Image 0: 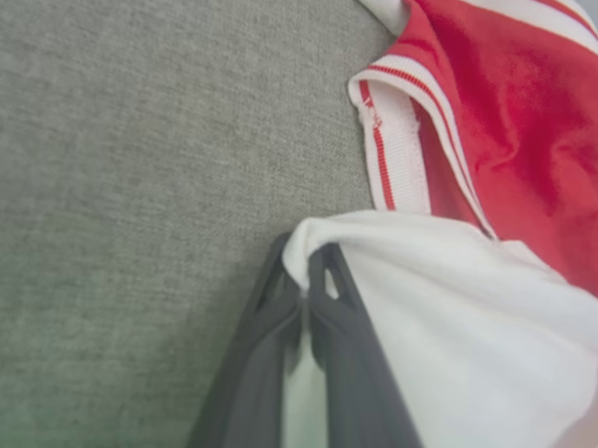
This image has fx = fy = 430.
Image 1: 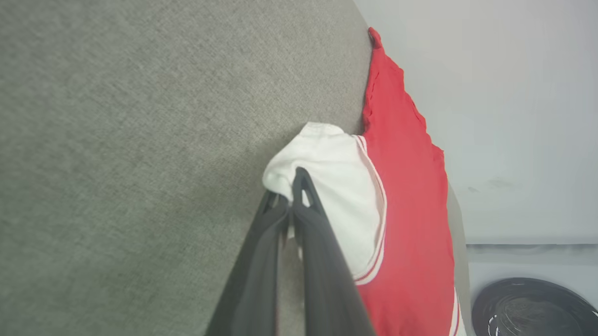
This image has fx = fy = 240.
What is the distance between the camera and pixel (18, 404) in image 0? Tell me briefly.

About 80 millimetres from the camera.

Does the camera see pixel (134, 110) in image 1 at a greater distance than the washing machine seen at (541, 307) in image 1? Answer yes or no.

No

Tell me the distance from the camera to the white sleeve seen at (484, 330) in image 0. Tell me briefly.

Estimated at 125 millimetres.

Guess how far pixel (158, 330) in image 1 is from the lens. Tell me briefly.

The depth is 128 millimetres.

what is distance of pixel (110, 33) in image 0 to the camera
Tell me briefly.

That's 109 millimetres.

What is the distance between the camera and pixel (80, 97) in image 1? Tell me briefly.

Its depth is about 105 millimetres.

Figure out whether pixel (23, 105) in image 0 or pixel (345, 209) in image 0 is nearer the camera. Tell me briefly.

Pixel (23, 105) in image 0 is closest.

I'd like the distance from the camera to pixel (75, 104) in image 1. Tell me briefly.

Depth: 104 millimetres.

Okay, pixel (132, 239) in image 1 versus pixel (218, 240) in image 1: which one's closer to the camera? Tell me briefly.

Pixel (132, 239) in image 1 is the nearer one.

